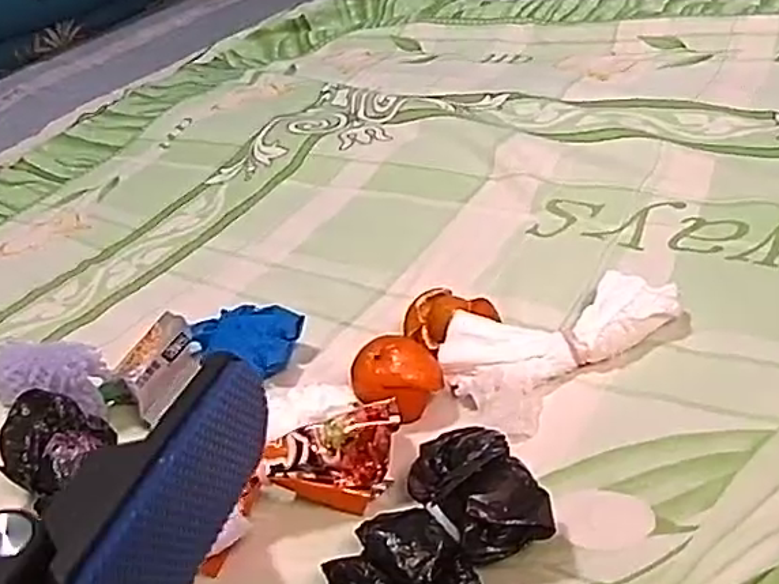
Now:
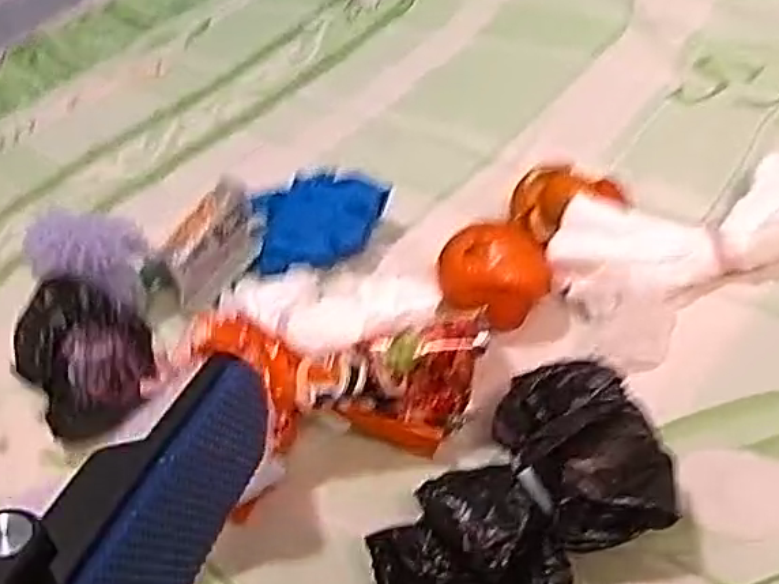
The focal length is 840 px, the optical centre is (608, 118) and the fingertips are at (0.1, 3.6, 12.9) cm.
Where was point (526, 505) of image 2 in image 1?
[441, 535]
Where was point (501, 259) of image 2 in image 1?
[402, 363]
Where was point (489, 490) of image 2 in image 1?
[412, 526]
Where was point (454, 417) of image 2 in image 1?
[377, 483]
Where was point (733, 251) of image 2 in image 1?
[583, 348]
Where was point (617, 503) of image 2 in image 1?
[509, 523]
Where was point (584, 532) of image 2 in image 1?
[487, 549]
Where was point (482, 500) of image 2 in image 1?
[407, 533]
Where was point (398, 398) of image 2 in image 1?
[333, 466]
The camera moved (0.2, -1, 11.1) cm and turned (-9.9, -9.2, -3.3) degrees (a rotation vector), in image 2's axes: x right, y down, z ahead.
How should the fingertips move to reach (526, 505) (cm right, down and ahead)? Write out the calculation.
Match in image 1: (441, 535)
Lens distortion: too large to triangulate
Estimated depth ~ 26.6 cm
Right of the camera ~ -2.8 cm
Down from the camera ~ 13.3 cm
Offset = (right, down, depth) - fingertips = (-2.8, 13.3, 26.6) - (0.1, 3.6, 12.9) = (-2.9, 9.7, 13.7) cm
Between the fingers? no
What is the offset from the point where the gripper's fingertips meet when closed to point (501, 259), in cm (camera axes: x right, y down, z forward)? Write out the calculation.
Match in image 1: (402, 363)
Lens distortion: too large to triangulate
Estimated depth ~ 37.8 cm
Right of the camera = (x - centre x) * depth / focal length = (501 - 608) * 37.8 / 840 = -4.8 cm
Down from the camera = (y - centre y) * depth / focal length = (259 - 118) * 37.8 / 840 = 6.3 cm
Offset = (right, down, depth) - fingertips = (-4.8, 6.3, 37.8) - (0.1, 3.6, 12.9) = (-4.9, 2.7, 24.9) cm
Between the fingers? no
